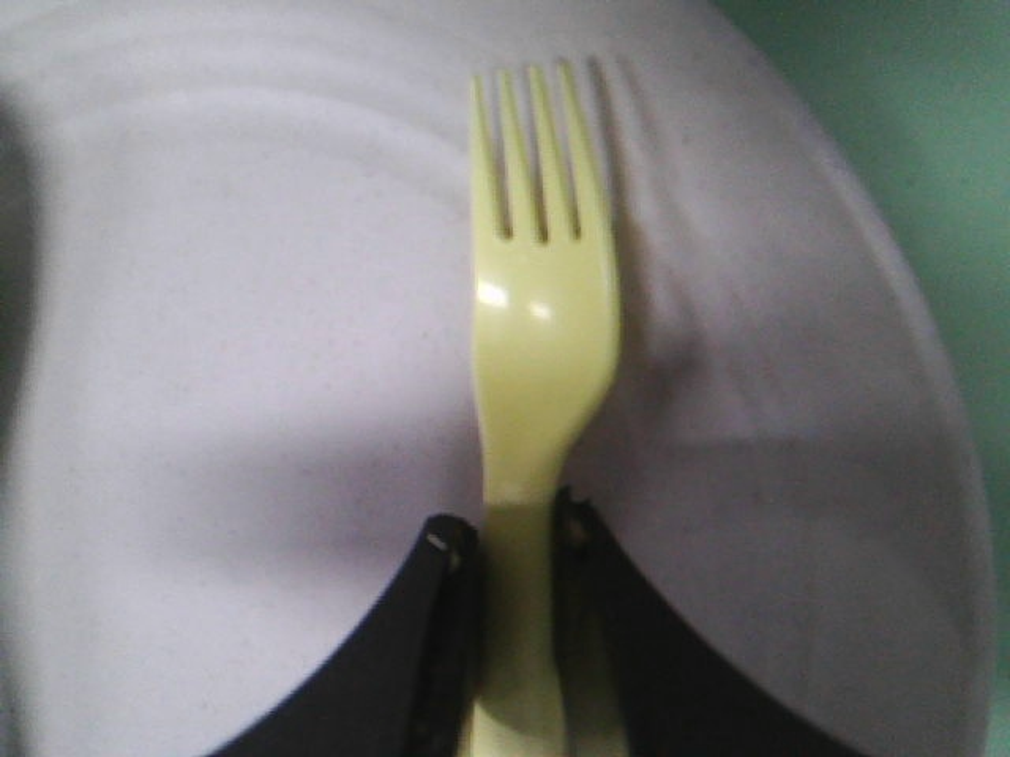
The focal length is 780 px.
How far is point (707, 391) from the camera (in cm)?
12.4
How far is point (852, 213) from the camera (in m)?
0.117
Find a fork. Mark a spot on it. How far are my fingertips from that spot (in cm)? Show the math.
Where the fingertips would meet: pixel (520, 573), depth: about 11.7 cm
Fork: pixel (545, 267), depth: about 11.3 cm
Ahead = object depth - fingertip depth = 11.3 - 11.7 = -0.4 cm
Right of the fingertips: about 0.4 cm
Down from the fingertips: about -4.5 cm
Distance = sqrt(ahead^2 + right^2 + down^2) = sqrt((-0.4)^2 + 0.4^2 + (-4.5)^2) = 4.5 cm
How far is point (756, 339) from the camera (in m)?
0.122
